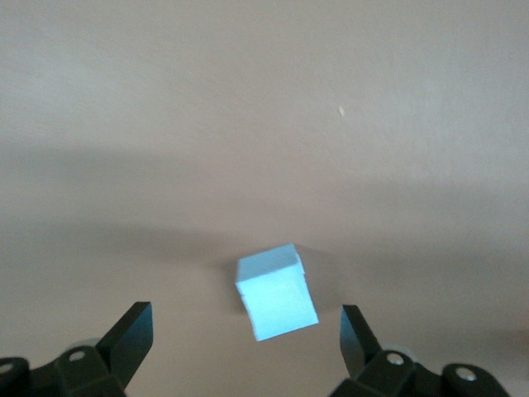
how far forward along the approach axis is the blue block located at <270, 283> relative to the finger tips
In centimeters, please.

10.5 cm

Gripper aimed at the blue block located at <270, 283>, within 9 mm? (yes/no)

no

